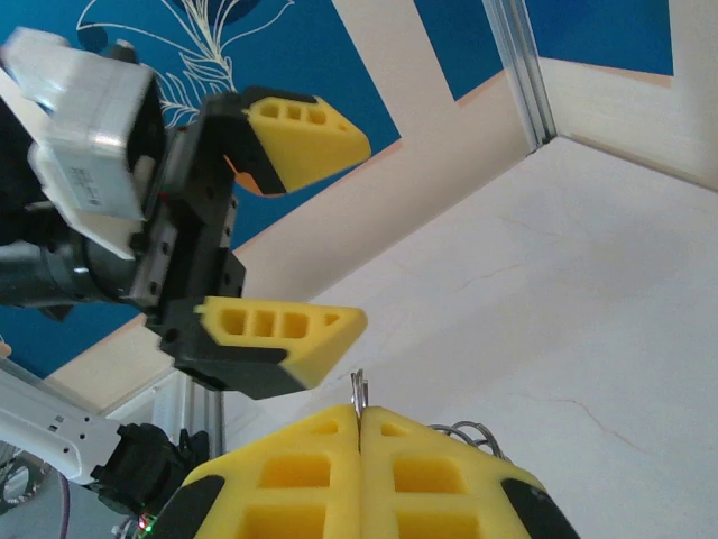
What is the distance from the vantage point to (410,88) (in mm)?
711

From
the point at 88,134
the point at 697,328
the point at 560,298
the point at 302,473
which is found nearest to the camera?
the point at 302,473

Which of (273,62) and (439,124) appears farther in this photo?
(439,124)

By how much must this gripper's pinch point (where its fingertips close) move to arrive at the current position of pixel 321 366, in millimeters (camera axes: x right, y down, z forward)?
(-15, 5, 83)

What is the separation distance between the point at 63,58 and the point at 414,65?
24.92 inches

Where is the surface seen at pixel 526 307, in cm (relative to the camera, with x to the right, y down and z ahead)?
(20.8, 4.6, 53.9)

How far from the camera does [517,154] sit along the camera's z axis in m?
0.827

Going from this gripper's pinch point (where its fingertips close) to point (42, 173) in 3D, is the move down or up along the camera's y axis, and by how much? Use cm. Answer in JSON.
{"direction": "up", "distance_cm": 6.6}

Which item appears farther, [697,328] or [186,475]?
[186,475]

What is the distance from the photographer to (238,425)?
64.3 centimetres

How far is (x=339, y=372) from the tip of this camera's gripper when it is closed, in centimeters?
53.5

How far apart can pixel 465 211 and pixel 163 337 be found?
634 mm

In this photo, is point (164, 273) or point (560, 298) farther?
point (560, 298)

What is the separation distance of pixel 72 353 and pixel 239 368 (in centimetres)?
76.9

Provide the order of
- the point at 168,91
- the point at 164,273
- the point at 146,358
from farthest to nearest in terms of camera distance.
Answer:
the point at 146,358, the point at 168,91, the point at 164,273

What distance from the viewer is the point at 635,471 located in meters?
0.365

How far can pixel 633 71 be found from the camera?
21.59 inches

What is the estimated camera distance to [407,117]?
732 mm

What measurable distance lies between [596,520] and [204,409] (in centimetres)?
55.8

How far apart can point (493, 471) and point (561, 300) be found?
1.659ft

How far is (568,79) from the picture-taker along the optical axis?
0.674 m

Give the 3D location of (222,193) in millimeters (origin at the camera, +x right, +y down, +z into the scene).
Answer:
(-71, -40, 233)

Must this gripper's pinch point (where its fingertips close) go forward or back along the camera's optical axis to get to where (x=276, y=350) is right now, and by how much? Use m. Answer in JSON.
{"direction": "forward", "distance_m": 0.070}

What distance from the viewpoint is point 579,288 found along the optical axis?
1.702ft

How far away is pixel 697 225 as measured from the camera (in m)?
0.500

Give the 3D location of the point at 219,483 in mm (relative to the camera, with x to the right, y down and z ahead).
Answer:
(-19, 30, 62)

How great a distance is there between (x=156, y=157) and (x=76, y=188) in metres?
0.035
